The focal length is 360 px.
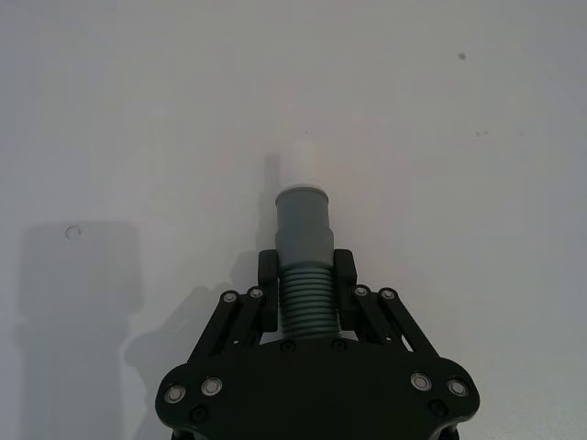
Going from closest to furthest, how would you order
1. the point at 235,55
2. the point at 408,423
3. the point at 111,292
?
the point at 408,423
the point at 111,292
the point at 235,55

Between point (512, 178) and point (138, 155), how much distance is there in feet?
0.727

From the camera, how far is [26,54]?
0.724 feet

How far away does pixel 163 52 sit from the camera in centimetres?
23.2

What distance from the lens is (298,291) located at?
0.515 feet

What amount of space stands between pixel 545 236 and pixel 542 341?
60mm

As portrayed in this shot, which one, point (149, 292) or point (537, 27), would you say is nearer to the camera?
point (149, 292)

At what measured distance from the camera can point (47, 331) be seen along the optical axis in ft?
0.529

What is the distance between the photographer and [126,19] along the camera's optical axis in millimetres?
240

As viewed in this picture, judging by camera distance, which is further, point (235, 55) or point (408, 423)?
point (235, 55)

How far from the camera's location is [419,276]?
18.7 cm

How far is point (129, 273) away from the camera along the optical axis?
0.175 m

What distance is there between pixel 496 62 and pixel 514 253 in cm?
15.2

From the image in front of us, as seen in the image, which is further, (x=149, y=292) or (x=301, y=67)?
(x=301, y=67)

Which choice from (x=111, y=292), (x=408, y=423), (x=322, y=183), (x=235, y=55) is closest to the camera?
(x=408, y=423)

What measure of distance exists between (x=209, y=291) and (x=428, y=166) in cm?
14.6

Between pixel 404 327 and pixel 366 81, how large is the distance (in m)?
0.169

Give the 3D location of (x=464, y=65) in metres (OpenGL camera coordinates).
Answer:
(0.124, 0.112, -0.257)

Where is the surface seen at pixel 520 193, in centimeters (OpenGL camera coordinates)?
(13.7, 1.7, -21.5)

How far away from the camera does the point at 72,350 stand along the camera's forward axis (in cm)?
15.9

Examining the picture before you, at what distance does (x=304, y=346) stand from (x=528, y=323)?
13.4 centimetres

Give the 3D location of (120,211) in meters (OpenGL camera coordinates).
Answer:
(-0.089, 0.005, -0.187)

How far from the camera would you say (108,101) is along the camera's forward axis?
0.213 meters
